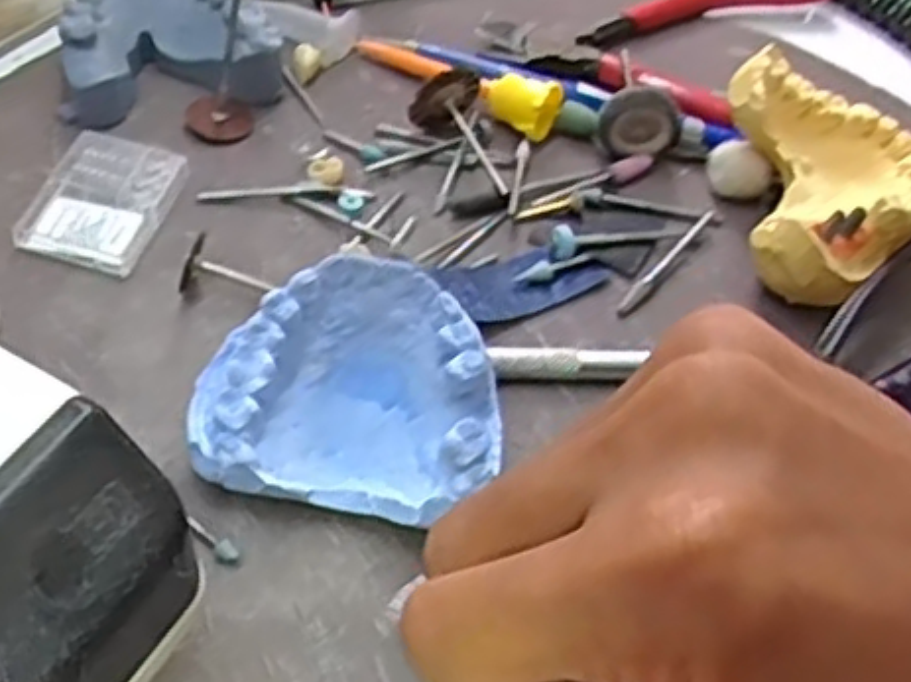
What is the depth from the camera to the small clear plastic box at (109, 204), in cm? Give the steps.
Edge pixels: (14, 245), (185, 158)
Physical span across the line of sight ≈ 5.4 cm
Span in pixels = √((185 − 14)² + (245 − 158)²) = 192 px
Focal length ≈ 1140 px
Depth = focal length × physical span ÷ span in pixels = 1140 × 5.4 ÷ 192 = 32.1 cm
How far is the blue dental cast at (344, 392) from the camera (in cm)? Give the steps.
Edge pixels: (184, 422), (503, 422)
Physical span across the line of sight ≈ 7.4 cm
Span in pixels = 503 − 184 = 319 px
Depth = focal length × physical span ÷ span in pixels = 1140 × 7.4 ÷ 319 = 26.4 cm
